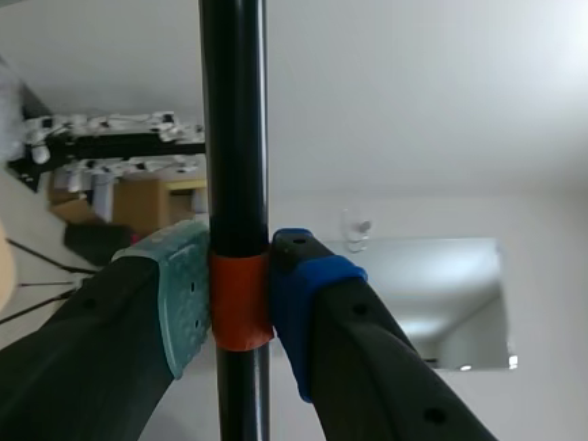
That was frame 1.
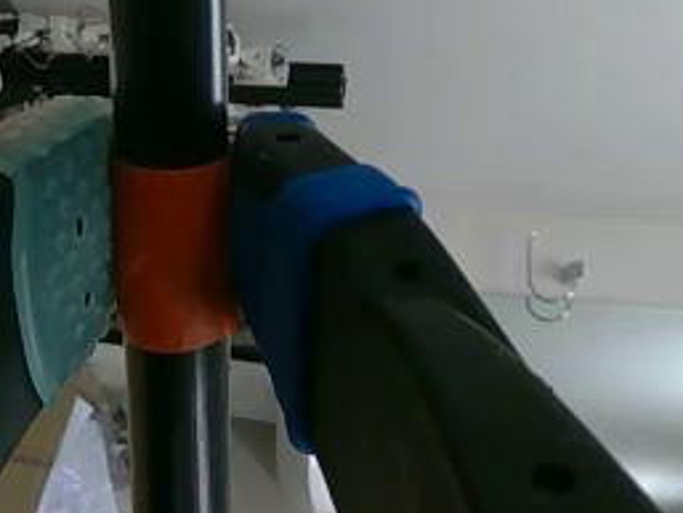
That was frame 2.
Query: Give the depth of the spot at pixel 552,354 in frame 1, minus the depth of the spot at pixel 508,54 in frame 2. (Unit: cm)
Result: 35
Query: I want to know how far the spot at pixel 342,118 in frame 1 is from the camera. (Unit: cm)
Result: 197
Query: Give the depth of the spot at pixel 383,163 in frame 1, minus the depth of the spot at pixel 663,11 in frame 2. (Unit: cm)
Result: 49
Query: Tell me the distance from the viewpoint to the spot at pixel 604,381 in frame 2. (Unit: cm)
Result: 259
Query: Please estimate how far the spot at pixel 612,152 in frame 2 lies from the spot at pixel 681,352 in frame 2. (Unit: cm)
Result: 56
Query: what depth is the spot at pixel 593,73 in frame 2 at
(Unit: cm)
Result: 201
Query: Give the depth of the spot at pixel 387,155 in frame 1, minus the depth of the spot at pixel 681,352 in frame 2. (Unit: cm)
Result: -34
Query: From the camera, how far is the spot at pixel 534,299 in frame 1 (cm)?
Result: 241
